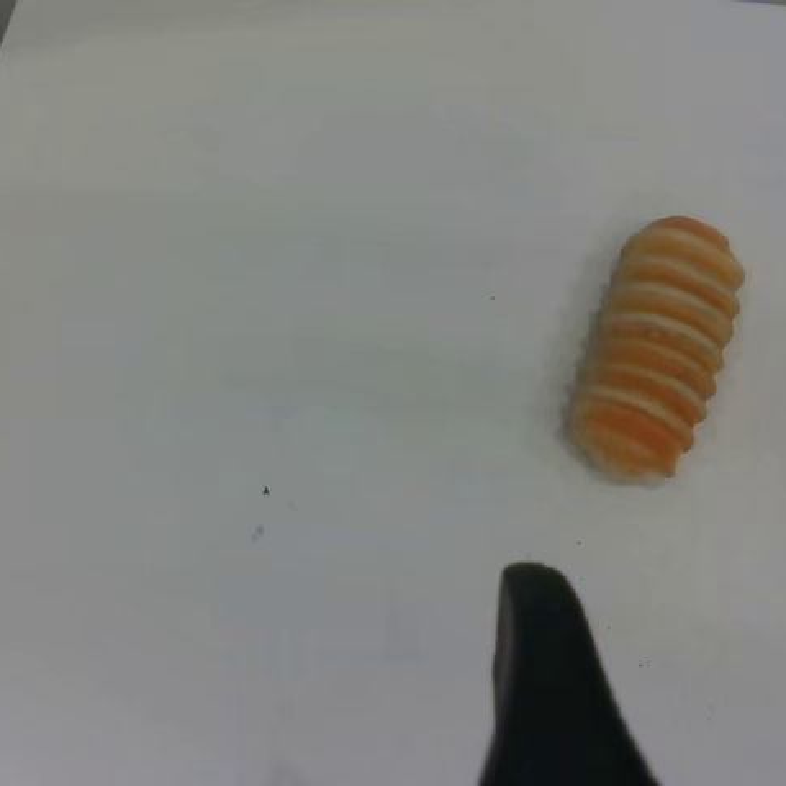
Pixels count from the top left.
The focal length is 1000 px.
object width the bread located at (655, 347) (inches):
2.5
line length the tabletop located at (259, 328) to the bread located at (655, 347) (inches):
8.0
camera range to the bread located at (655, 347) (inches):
18.8
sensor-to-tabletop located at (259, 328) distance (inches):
21.2
